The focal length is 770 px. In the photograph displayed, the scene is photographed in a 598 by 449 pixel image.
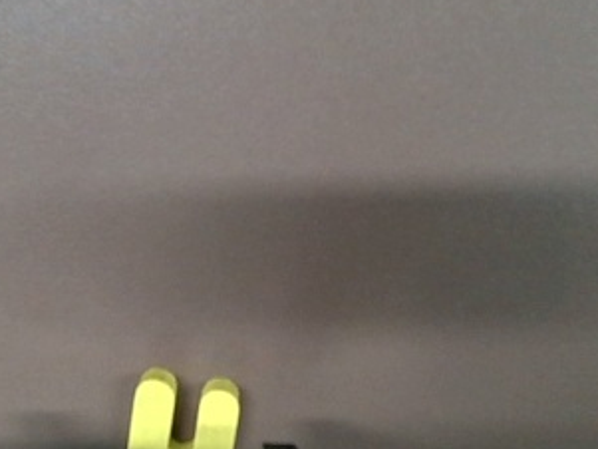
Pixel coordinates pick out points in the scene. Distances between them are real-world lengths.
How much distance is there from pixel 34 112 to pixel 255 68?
0.049m

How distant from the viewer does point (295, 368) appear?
17.6 cm

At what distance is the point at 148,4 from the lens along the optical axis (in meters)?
0.159

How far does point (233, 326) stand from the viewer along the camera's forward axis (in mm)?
173

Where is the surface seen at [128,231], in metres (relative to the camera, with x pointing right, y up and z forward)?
(-0.038, -0.002, 0.168)

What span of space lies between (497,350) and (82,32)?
114mm

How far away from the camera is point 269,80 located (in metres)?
0.164

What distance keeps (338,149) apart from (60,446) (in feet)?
0.308

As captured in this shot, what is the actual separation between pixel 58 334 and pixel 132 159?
44mm

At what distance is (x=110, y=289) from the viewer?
170 mm

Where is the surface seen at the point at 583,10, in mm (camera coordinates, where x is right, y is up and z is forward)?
(57, 44, 166)

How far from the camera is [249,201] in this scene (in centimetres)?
16.8

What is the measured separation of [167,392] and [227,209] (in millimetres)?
42

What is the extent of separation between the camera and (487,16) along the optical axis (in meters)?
0.165

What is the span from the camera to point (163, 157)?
0.165 meters

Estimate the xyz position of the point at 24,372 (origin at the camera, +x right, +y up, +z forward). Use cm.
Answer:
(-6.3, -3.5, 17.2)

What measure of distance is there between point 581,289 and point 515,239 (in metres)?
0.018

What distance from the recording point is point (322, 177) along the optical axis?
0.168 metres
